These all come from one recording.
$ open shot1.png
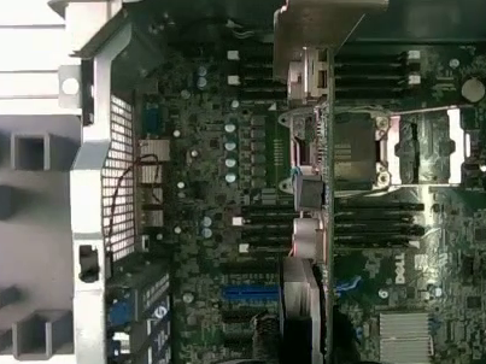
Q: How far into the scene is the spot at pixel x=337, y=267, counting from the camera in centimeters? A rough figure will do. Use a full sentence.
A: The depth at the spot at pixel x=337, y=267 is 40cm.
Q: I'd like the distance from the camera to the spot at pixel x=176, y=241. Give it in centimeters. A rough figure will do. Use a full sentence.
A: The spot at pixel x=176, y=241 is at a depth of 40cm.
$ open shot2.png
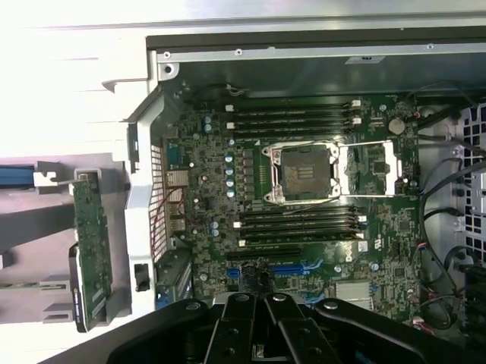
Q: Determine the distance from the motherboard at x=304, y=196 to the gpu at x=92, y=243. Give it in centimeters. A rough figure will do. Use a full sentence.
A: The segment joining the motherboard at x=304, y=196 and the gpu at x=92, y=243 has a length of 24cm.
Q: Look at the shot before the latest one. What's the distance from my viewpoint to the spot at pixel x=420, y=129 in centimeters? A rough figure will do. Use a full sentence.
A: The picture puts the spot at pixel x=420, y=129 at a depth of 39cm.
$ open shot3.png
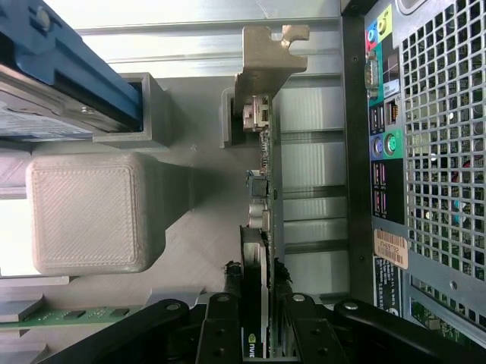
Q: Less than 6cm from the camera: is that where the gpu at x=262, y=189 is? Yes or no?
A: no
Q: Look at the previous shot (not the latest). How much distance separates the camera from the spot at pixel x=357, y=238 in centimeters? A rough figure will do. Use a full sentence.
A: The depth at the spot at pixel x=357, y=238 is 36cm.
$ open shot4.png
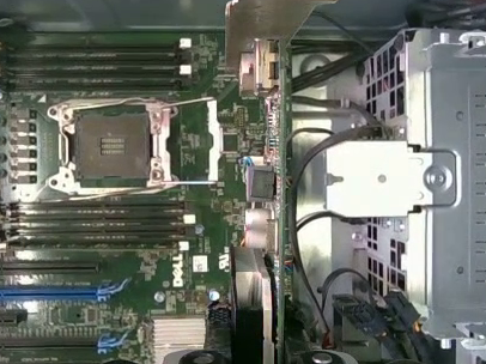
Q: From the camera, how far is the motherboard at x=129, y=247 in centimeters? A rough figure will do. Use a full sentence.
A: The range from the camera to the motherboard at x=129, y=247 is 37cm.
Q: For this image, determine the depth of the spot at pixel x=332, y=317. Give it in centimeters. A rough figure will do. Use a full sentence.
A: The camera is separated from the spot at pixel x=332, y=317 by 37cm.
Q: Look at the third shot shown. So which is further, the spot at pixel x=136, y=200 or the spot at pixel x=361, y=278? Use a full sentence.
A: Ranking the spot at pixel x=136, y=200 and the spot at pixel x=361, y=278 by depth, the farther comes out as the spot at pixel x=361, y=278.
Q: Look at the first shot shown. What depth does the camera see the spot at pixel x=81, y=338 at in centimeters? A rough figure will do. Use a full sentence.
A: Relative to the camera, the spot at pixel x=81, y=338 sits at a depth of 25cm.
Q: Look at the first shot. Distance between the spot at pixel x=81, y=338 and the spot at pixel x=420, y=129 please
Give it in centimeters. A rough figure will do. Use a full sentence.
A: The distance of the spot at pixel x=81, y=338 from the spot at pixel x=420, y=129 is about 30cm.
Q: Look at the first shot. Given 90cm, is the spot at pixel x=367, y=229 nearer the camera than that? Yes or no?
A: yes
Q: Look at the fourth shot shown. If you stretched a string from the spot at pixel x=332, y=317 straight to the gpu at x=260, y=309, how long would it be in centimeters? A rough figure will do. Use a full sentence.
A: The vector from the spot at pixel x=332, y=317 to the gpu at x=260, y=309 has a length of 26cm.
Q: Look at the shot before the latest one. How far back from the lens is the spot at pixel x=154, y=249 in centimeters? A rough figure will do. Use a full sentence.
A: The camera sees the spot at pixel x=154, y=249 at a depth of 7cm.
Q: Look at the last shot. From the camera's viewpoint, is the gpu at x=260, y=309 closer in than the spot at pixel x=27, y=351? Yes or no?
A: yes
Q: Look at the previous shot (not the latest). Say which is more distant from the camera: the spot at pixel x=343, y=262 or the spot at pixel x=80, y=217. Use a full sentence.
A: From the camera's viewpoint, the farther of the spot at pixel x=343, y=262 and the spot at pixel x=80, y=217 is the spot at pixel x=343, y=262.
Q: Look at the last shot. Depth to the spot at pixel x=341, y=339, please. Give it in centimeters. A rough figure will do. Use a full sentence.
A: The distance from the camera to the spot at pixel x=341, y=339 is 31cm.
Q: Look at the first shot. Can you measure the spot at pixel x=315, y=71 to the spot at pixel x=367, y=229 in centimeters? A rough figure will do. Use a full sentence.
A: In the real scene, the spot at pixel x=315, y=71 and the spot at pixel x=367, y=229 are separated by 27cm, point to point.
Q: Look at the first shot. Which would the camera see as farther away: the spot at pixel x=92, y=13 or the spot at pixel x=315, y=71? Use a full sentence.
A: As for the spot at pixel x=92, y=13 and the spot at pixel x=315, y=71, the farther away is the spot at pixel x=92, y=13.
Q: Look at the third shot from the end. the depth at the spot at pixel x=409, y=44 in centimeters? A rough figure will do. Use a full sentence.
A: From the lens, the spot at pixel x=409, y=44 is about 21cm away.
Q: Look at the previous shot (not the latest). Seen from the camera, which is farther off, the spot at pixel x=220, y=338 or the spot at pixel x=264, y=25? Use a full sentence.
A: Of the spot at pixel x=220, y=338 and the spot at pixel x=264, y=25, the camera is farther from the spot at pixel x=264, y=25.
